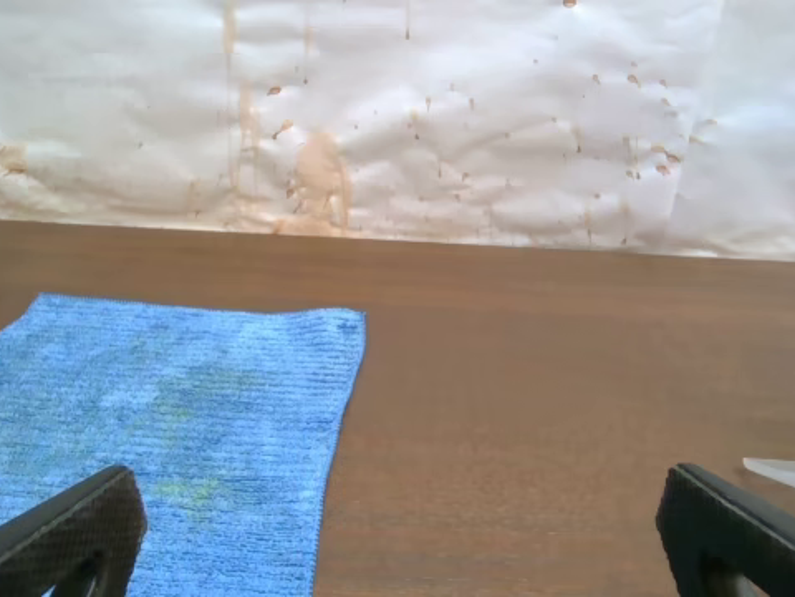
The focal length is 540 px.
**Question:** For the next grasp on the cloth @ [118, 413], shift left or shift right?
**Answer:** left

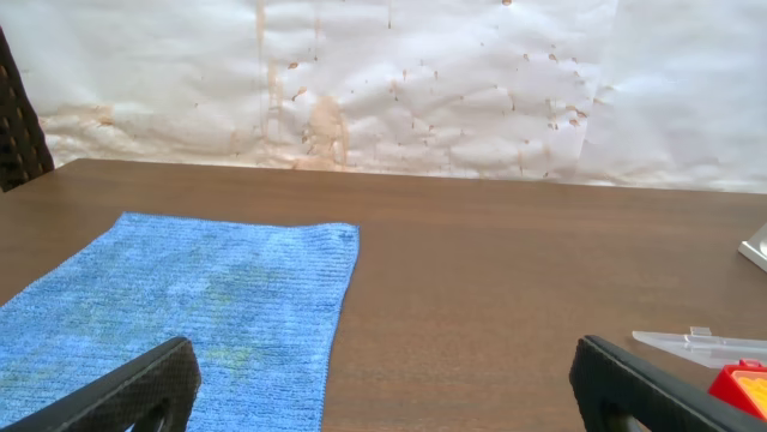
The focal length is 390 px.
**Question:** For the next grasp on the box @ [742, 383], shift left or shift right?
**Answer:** right

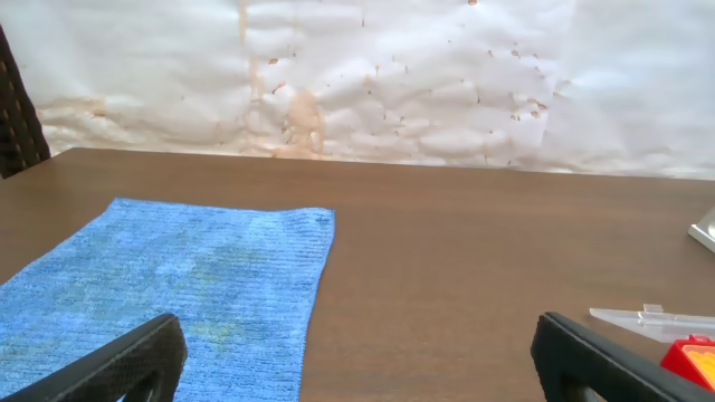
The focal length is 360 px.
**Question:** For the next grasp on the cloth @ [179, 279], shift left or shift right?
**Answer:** left

